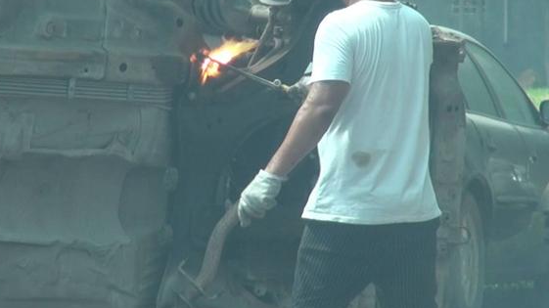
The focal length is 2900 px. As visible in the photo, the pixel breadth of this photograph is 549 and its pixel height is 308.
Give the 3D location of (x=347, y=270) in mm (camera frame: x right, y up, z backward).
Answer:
(253, -401, -9990)

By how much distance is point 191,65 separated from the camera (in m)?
11.0

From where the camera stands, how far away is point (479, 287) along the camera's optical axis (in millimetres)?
17310

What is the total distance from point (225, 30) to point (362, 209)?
203 cm

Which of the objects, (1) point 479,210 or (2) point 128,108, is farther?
(1) point 479,210

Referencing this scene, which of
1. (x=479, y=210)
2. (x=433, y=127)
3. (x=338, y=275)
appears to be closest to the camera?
(x=338, y=275)

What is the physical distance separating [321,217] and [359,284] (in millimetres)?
290

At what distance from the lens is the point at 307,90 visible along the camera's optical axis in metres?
11.0

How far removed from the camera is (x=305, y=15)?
37.3ft

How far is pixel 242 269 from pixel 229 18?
1020 mm

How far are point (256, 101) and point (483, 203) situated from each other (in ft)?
20.6

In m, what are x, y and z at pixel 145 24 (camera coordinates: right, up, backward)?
(-0.48, 0.48, -10.71)

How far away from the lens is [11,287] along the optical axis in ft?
34.2

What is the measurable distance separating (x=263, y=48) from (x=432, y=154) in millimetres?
899

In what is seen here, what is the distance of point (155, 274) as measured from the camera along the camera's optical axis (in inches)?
433

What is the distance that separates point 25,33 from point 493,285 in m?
8.95

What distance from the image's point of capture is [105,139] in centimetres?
1060

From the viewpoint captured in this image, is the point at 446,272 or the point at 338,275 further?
the point at 446,272

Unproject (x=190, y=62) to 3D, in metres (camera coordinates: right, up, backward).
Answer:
(-0.32, 0.35, -11.03)

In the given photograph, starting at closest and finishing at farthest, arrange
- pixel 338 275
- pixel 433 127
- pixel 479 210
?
1. pixel 338 275
2. pixel 433 127
3. pixel 479 210

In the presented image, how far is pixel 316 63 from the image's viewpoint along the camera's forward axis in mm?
9950

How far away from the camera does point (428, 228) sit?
10177 millimetres
